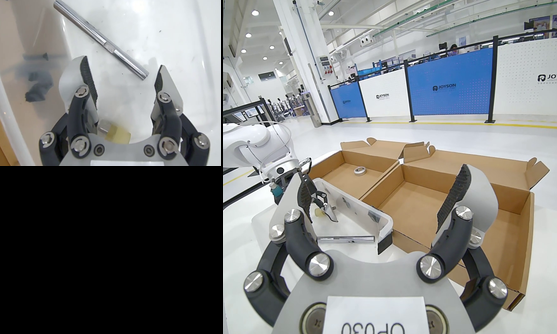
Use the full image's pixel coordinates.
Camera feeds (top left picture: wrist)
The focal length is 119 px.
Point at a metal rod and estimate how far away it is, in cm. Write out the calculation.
Position in the image: (101, 40)
Edges: (54, 1), (146, 77)
Size in pixels = √((146 - 54)² + (77 - 1)²) = 119 px
True size ≈ 16.1 cm
Distance = focal length · true size / size in pixels = 119 · 16.1 / 119 = 16.1 cm
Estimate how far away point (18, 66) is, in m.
0.096
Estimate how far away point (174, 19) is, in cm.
14.5
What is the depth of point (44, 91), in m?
0.116
